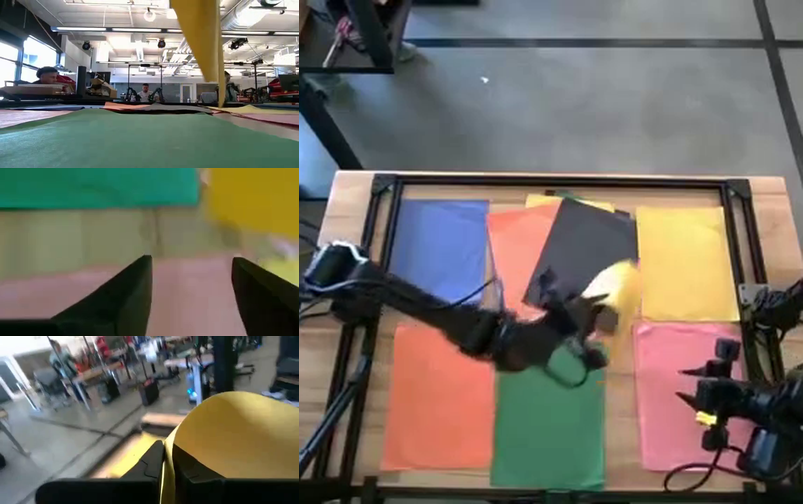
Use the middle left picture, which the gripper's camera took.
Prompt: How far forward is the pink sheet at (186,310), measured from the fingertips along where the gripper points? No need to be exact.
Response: roughly 0.15 meters

